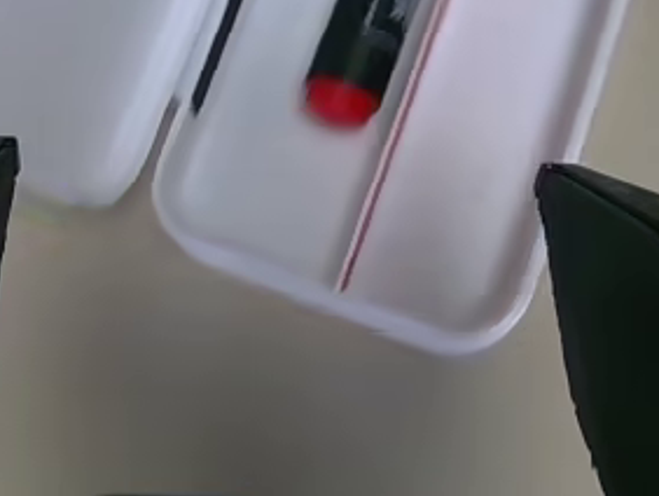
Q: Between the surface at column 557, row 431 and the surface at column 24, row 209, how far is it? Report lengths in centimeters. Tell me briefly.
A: Close to 13.2 centimeters.
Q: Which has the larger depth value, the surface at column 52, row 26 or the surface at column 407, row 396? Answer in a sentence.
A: The surface at column 407, row 396, it's more distant.
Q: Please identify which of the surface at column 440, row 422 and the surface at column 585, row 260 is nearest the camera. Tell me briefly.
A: the surface at column 585, row 260
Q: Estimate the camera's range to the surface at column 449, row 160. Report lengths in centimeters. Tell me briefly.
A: Somewhere near 21.3 centimeters.
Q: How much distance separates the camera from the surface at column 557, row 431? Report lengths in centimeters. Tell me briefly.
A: Close to 20.4 centimeters.
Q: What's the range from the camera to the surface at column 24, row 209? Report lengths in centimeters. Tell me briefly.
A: About 22.3 centimeters.
